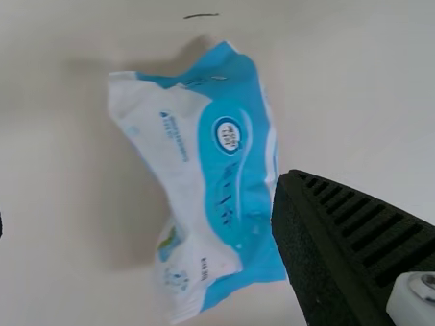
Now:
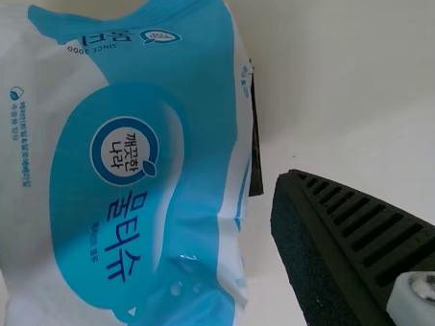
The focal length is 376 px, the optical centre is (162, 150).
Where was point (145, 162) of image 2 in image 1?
[238, 141]
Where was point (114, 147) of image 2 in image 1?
[223, 133]
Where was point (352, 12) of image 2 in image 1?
[296, 59]
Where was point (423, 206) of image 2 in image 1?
[362, 164]
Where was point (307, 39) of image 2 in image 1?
[276, 77]
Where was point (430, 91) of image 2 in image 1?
[346, 96]
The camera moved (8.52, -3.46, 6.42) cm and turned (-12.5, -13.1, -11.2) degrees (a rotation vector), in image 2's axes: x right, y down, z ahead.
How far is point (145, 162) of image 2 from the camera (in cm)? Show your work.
In image 1: (238, 141)
Lens distortion: small
With the camera's turn undone = (238, 141) rotated by (12.5, 13.1, 11.2) degrees = (346, 79)
Shift in x = 346 − 145 = 201 px
Pixels from centre = 346 − 162 = 184 px
Depth = (focal length × move right − pixels from centre × move ahead) / shift = (376 × 8.52 − 184 × 6.42) / 201 = (3203.52 − 1181.28) / 201 = 2022.24 / 201 = 10.1 cm
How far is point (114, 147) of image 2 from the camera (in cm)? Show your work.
In image 1: (223, 133)
Lens distortion: small
With the camera's turn undone = (223, 133) rotated by (12.5, 13.1, 11.2) degrees = (331, 67)
Shift in x = 331 − 114 = 217 px
Pixels from centre = 331 − 162 = 169 px
Depth = (focal length × move right − pixels from centre × move ahead) / shift = (376 × 8.52 − 169 × 6.42) / 217 = (3203.52 − 1084.98) / 217 = 2118.54 / 217 = 9.8 cm
